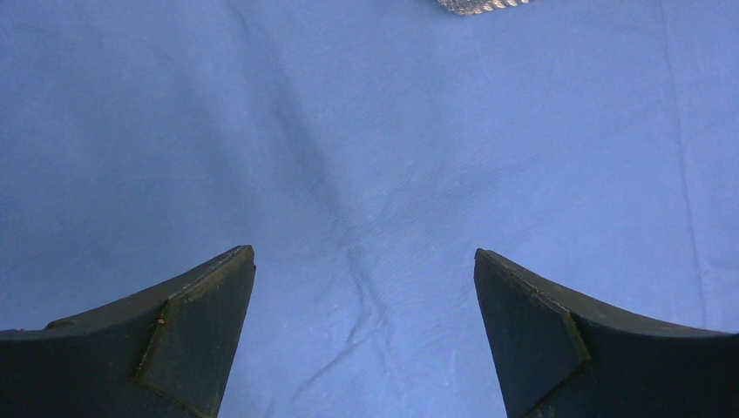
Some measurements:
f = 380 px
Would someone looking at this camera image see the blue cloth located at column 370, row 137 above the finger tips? Yes.
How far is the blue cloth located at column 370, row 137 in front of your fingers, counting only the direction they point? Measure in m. It's 0.112 m.
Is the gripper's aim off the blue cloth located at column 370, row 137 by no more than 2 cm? no
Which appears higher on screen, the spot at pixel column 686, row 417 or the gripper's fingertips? In the photo, the gripper's fingertips appear higher than the spot at pixel column 686, row 417.
